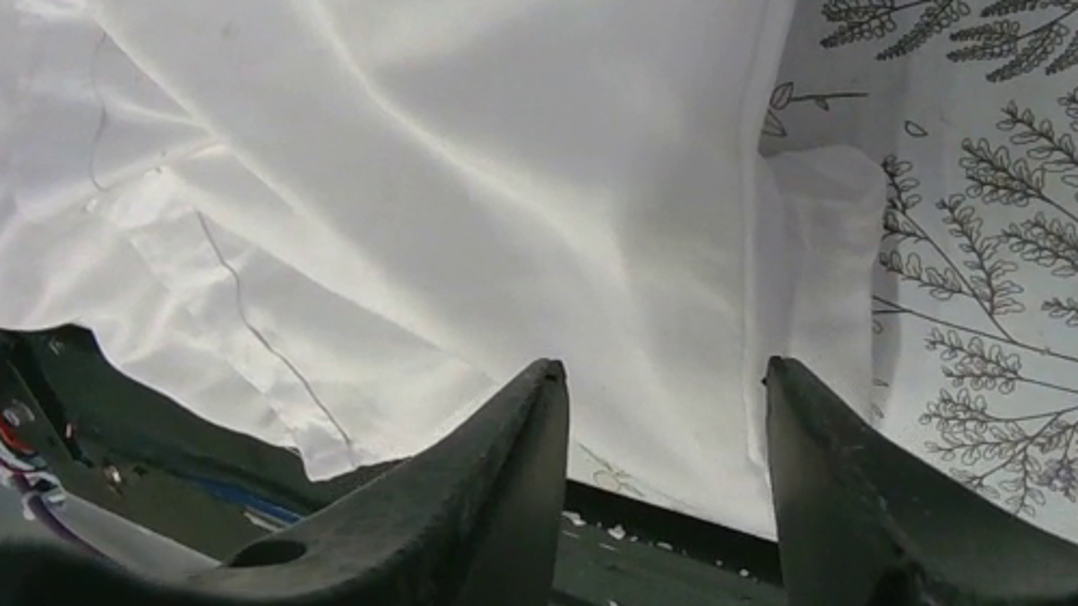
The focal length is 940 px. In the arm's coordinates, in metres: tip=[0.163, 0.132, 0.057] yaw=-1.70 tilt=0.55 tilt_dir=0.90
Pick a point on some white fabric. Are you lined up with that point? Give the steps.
White fabric: pixel (270, 24)
Spot straight below the gripper: (756, 258)
Offset right in the image ≈ -0.121 m
Offset up in the image ≈ 0.026 m
Image right, in the arm's axes = (cos(yaw), sin(yaw)) = (cos(-1.70), sin(-1.70)) = (-0.129, -0.992)
Image up, in the arm's axes = (-sin(yaw), cos(yaw)) = (0.992, -0.129)
Move = offset right × image right + offset up × image up = -0.121 × (-0.129, -0.992) + 0.026 × (0.992, -0.129) = (0.041, 0.117) m
Goal = tip + move = (0.163, 0.132) + (0.041, 0.117) = (0.204, 0.249) m
Length of the move = √(0.041² + 0.117²) = 0.124 m
Lined up (within 0.02 m)? 0.124 ≥ 0.02, so no
